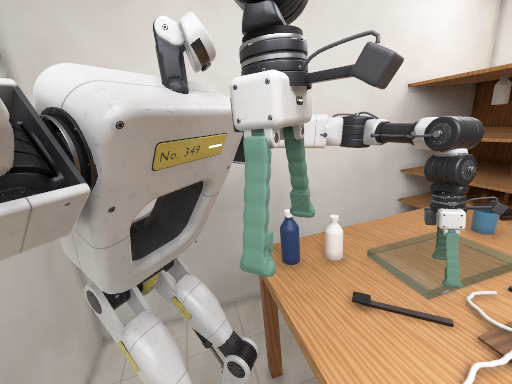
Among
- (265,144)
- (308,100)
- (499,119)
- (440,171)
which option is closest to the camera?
(265,144)

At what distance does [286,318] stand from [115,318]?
484 mm

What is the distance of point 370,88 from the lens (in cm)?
164.1

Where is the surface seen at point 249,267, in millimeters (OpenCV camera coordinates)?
(-6, 68, 210)

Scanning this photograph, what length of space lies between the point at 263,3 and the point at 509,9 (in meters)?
2.741

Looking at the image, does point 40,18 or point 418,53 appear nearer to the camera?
point 40,18

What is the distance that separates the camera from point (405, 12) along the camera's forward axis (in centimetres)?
157.6

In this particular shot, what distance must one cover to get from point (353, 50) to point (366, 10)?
0.244 metres

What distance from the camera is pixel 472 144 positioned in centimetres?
51.6

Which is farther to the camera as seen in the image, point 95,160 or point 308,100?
point 95,160

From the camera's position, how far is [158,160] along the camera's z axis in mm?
420

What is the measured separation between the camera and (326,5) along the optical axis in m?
1.414

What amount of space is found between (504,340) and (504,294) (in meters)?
0.218

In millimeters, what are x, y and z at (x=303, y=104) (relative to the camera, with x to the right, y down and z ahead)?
(48, -88, 234)

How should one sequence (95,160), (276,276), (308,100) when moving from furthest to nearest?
(276,276), (95,160), (308,100)

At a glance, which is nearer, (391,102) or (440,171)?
(440,171)

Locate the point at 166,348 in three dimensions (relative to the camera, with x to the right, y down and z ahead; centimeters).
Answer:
(-24.6, 42.9, 64.1)

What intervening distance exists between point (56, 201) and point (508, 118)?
2.667 m

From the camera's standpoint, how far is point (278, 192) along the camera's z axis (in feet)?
5.352

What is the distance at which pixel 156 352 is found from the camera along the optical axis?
0.623m

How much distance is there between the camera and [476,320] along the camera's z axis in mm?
623

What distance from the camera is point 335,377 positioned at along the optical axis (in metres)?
0.519

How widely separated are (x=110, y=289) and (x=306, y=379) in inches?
45.23
